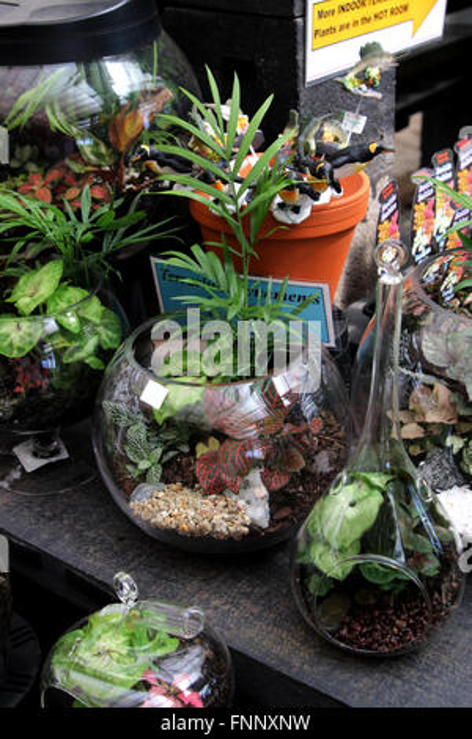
I'd like the distance from the camera to the orange ceramic plant pot at [301, 239]. Reply in plain English. -> It's 1050 mm away.
Is the plant tag stake at [441, 198] nearer the camera than the glass terrarium bowl at [219, 447] is? Yes or no? -> No.
Which has the larger depth value, the white price tag at [33, 458] or point [192, 634]? Reply in plain English. -> I'd go with the white price tag at [33, 458].
Which of these is closer to the viewer: point [249, 18] or point [368, 475]? Reply in plain English. -> That's point [368, 475].
i need the depth for the hanging glass terrarium at [378, 522]
Reply in plain English. -> It's about 861 mm away.
Determine whether the white decorative stone at [254, 499] is located at a distance greater than 390 mm from the camera. Yes or no? -> Yes.
I'd like to know the distance between the plant tag stake at [441, 198] and the white decorative stone at [254, 499]. Reply in plain English. -> It comes to 373 mm.
I want to know how far point [464, 463] is from the camera. Reply in plain English. -> It's about 956 mm away.
